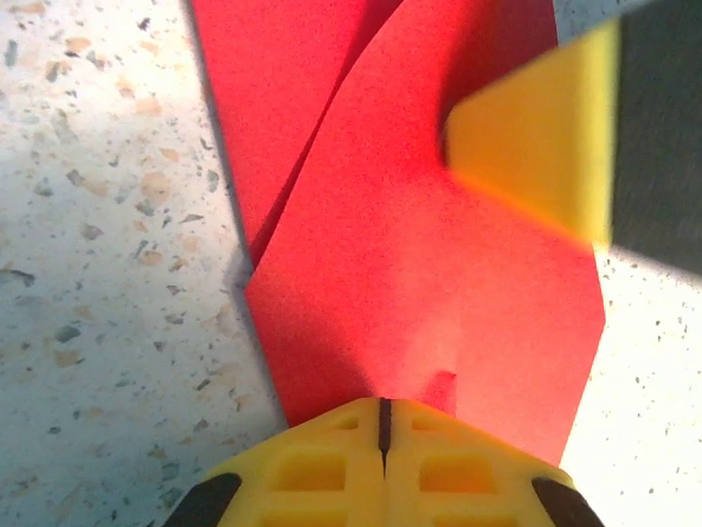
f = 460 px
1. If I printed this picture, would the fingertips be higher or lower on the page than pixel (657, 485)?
higher
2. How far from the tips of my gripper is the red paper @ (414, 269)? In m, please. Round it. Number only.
0.03
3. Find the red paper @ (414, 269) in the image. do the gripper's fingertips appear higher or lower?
lower
